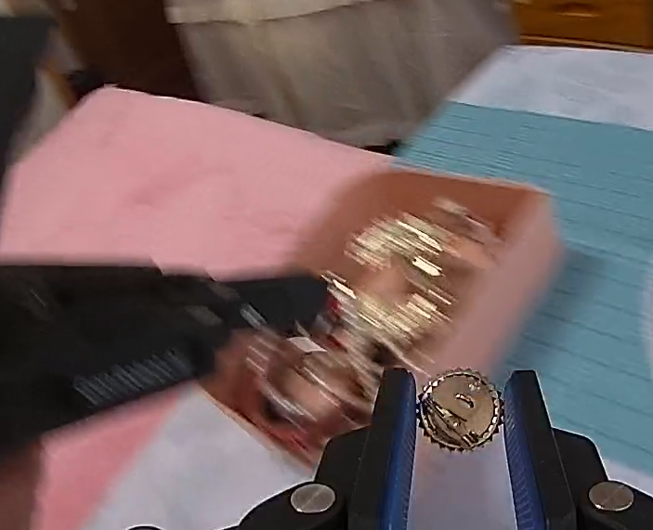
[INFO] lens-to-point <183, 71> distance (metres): 3.1
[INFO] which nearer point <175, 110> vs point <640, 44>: point <640, 44>
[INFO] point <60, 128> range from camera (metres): 1.7
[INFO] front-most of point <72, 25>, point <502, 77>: point <502, 77>
